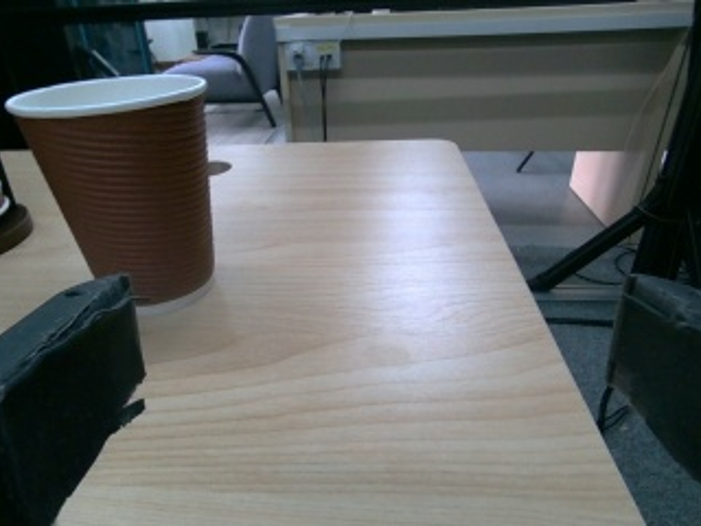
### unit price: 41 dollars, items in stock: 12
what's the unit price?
41 dollars

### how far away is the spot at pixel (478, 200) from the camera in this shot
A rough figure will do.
374 mm from the camera.

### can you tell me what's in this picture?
a brown paper cup with a white rim sits on a light wooden table, with dark gripper jaws at the sides and an office chair and desk in the background.

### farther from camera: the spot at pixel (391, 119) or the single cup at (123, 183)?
It's the spot at pixel (391, 119).

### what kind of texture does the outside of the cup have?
it has horizontal ridges running around it.

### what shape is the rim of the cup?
round

